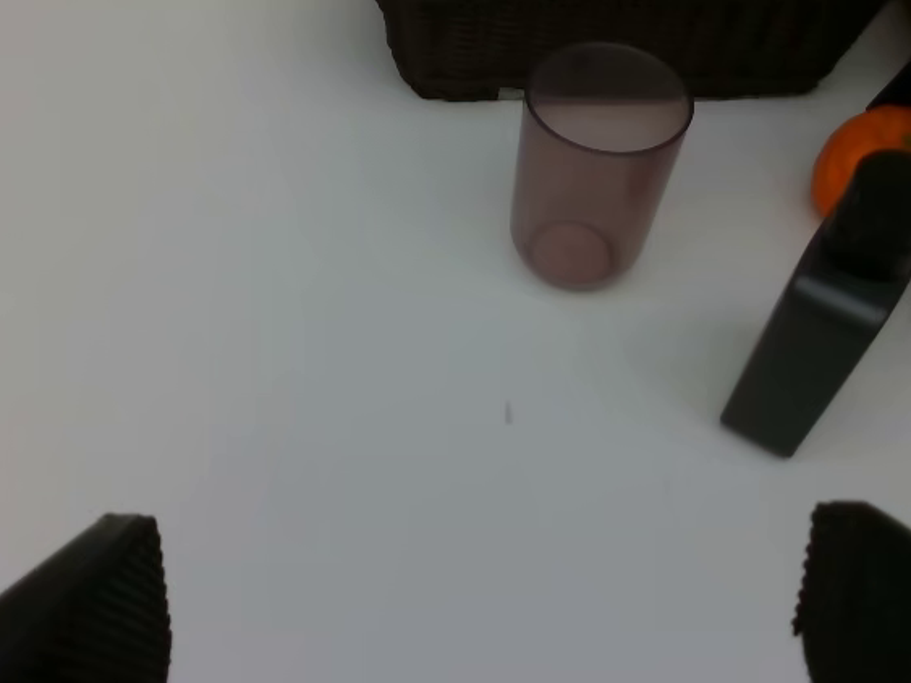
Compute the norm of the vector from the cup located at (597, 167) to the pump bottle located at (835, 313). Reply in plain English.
Somewhere around 10.5 centimetres.
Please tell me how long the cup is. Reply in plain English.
Probably 11.2 centimetres.
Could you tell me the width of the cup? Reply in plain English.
6.4 centimetres or so.
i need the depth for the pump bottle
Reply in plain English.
The pump bottle sits about 33.8 centimetres away.
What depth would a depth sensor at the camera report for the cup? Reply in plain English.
Somewhere near 38.6 centimetres.
